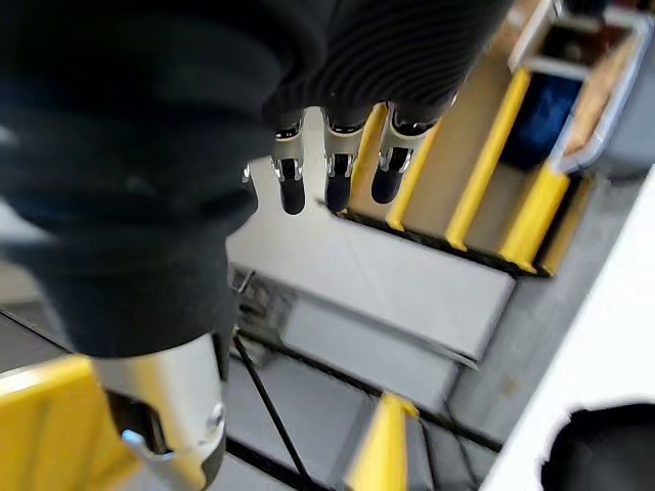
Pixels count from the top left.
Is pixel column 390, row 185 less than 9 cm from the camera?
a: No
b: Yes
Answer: a
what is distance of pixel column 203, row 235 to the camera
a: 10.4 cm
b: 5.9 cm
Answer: b
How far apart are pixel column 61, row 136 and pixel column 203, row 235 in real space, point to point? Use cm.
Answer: 2.5 cm
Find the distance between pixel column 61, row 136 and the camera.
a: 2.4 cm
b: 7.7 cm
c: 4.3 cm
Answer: c
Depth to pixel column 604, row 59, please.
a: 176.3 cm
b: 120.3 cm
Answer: b
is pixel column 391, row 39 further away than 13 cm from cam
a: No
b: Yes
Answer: a
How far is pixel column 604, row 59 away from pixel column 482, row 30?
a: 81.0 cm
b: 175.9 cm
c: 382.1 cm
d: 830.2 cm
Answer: b
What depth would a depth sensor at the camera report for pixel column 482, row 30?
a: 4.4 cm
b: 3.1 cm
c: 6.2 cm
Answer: c
